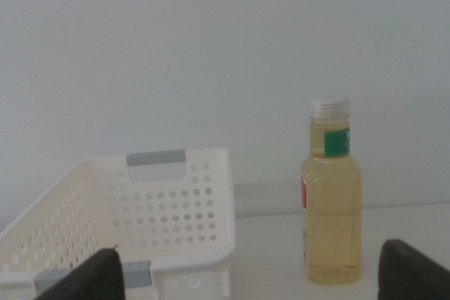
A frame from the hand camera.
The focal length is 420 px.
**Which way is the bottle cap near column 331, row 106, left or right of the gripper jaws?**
Right.

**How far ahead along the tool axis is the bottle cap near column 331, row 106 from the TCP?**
Approximately 294 millimeters.

